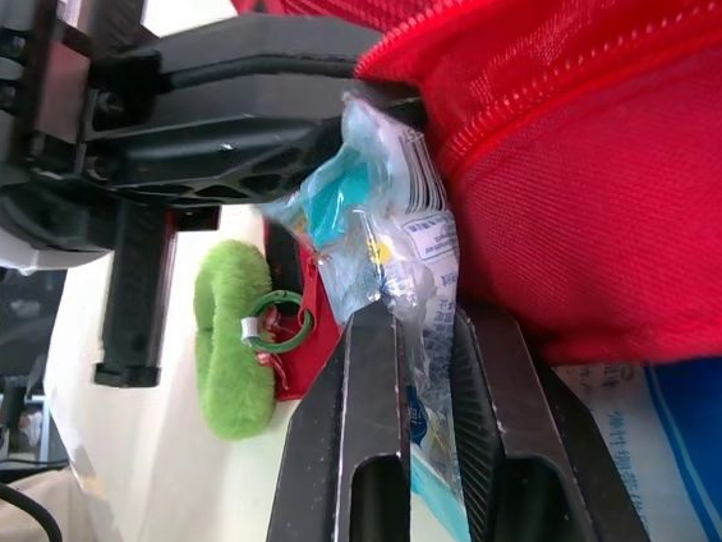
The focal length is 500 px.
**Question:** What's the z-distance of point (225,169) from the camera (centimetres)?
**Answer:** Point (225,169) appears at a camera distance of 8.9 centimeters.

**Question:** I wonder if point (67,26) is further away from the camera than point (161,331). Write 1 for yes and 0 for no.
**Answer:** 0

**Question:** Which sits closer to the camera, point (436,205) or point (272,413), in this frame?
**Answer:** Weighing point (436,205) against point (272,413) for camera distance, the nearer is point (436,205).

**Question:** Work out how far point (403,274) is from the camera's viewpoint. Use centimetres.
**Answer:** Point (403,274) has a depth from the camera of 8.0 centimeters.

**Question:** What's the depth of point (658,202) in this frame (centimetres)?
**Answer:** In camera coordinates, point (658,202) has a depth of 6.2 centimeters.

